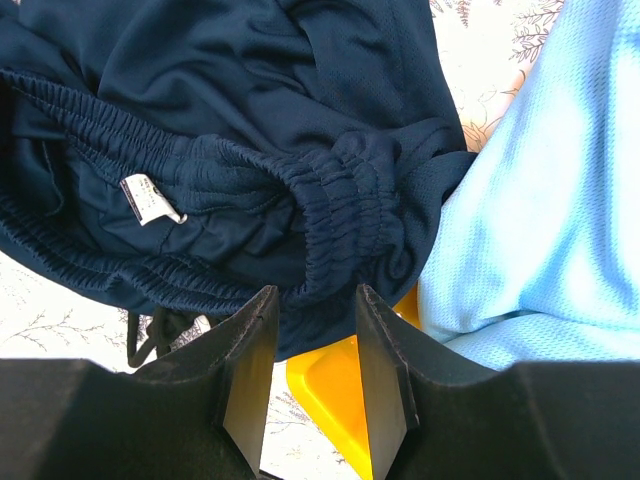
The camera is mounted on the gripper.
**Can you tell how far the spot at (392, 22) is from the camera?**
about 18.4 cm

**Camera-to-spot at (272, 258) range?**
about 25.1 cm

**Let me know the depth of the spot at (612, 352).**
about 13.9 cm

